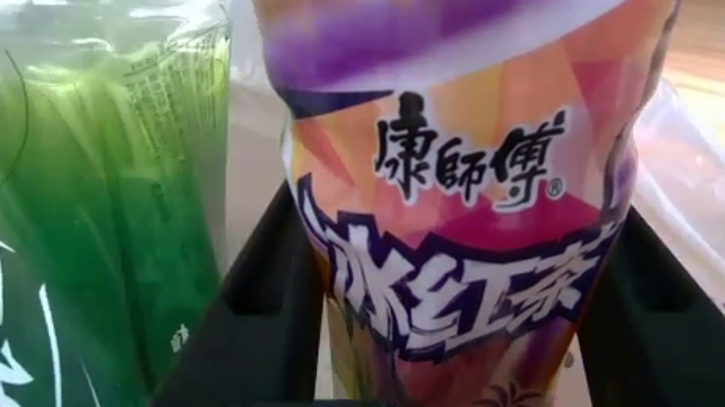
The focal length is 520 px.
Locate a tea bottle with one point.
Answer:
(454, 210)

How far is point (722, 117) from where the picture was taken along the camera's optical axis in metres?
0.352

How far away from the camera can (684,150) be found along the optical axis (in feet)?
0.525

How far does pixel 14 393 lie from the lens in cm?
13.2

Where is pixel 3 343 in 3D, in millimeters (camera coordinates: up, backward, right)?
(-31, -125, -81)

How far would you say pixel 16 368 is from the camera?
128 mm

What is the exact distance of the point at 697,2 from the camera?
333mm

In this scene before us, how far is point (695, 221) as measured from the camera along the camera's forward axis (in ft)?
0.545

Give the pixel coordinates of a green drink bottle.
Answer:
(44, 210)

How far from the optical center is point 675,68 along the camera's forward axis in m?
0.356

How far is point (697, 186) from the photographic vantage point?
16.1cm
